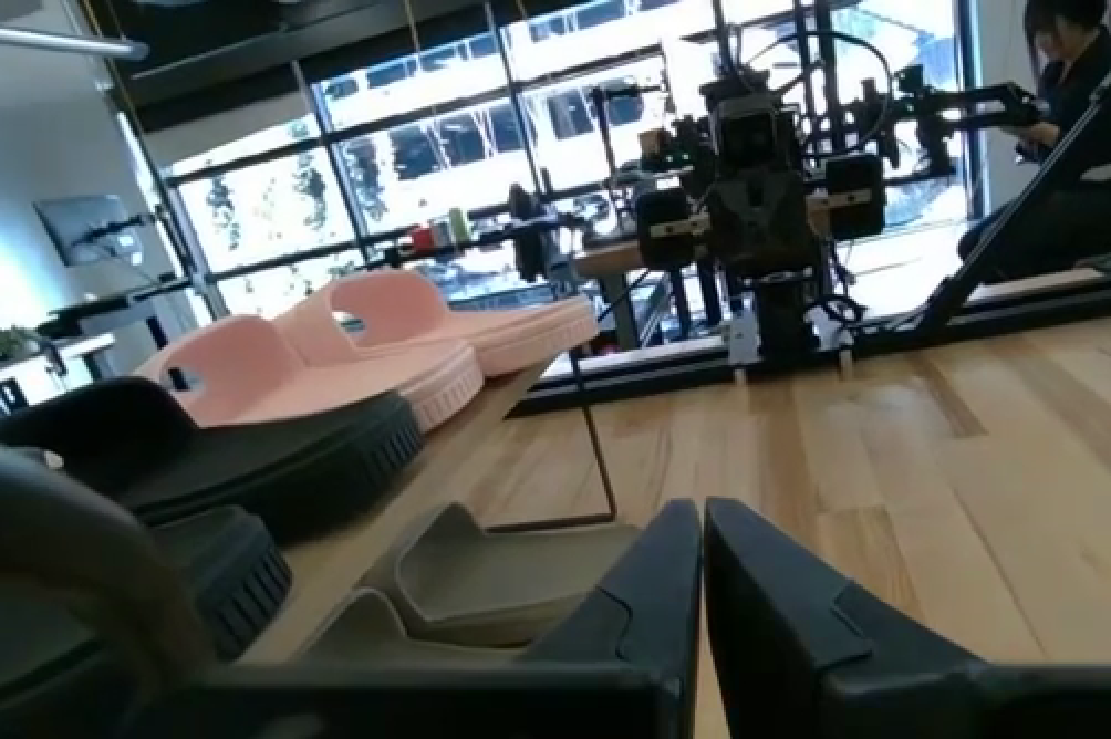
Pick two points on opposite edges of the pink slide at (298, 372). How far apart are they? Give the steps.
Real size ≈ 15.7 cm
Edges: (138, 369), (481, 376)
Apparent size = sqrt((481 - 138)^2 + (376 - 369)^2) = 343 px
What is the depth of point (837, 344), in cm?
73.6
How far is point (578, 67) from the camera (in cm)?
419.6
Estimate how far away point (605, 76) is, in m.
4.197
